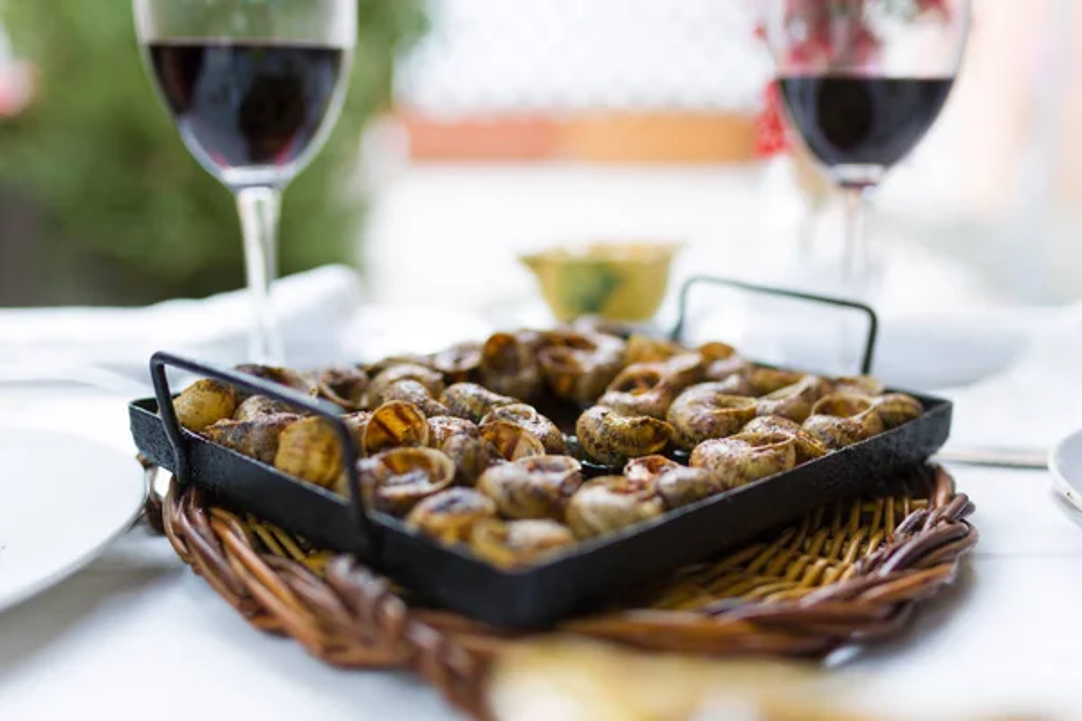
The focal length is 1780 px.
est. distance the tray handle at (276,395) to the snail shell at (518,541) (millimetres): 85
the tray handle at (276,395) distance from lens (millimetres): 516
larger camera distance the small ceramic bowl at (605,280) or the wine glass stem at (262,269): small ceramic bowl
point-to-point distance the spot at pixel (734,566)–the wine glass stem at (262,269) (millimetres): 295
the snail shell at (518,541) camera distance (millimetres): 489
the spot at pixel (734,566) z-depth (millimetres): 550
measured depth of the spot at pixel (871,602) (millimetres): 508
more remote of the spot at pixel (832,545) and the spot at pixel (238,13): spot at pixel (238,13)
